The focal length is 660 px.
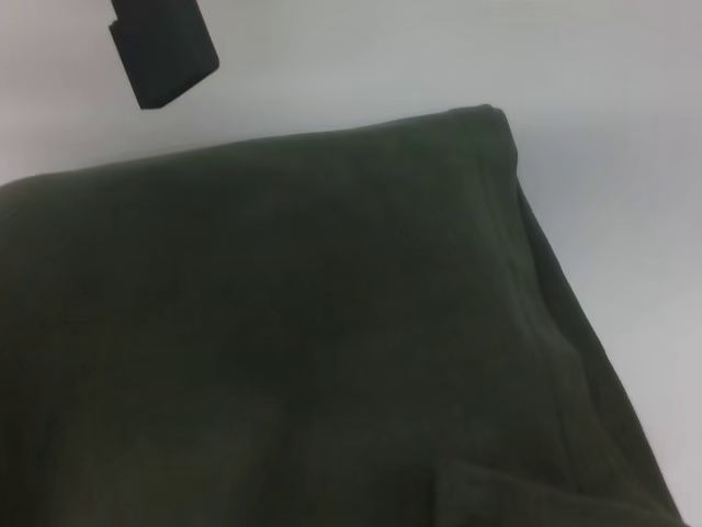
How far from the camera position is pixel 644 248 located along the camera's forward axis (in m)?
0.283

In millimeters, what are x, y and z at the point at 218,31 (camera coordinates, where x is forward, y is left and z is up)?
(284, 59, 99)

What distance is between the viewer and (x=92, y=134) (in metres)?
0.254

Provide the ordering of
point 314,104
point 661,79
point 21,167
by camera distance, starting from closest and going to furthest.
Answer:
point 21,167
point 314,104
point 661,79

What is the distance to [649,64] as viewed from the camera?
33.0cm

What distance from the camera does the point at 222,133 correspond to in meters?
0.265

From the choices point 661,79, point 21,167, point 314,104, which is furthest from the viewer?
point 661,79

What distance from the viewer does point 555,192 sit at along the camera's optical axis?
286mm

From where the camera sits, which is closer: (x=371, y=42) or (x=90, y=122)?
(x=90, y=122)

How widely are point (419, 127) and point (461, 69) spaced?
0.054 meters

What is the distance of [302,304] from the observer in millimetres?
226

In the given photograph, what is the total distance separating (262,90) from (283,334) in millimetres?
112

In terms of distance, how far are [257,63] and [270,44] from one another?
0.039 ft

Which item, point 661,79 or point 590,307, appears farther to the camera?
point 661,79

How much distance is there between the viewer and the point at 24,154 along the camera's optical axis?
0.245 metres

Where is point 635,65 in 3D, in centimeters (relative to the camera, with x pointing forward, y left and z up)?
(32.7, -13.6, 9.7)

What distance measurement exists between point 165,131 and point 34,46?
0.064 metres

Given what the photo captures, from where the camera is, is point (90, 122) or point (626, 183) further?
point (626, 183)

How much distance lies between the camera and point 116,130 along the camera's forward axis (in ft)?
0.842

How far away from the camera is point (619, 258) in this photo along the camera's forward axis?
0.278 metres

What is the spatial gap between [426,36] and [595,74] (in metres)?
0.084

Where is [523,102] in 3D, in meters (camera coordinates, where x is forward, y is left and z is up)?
(0.303, -0.075, 0.074)

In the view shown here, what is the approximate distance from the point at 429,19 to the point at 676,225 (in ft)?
0.475
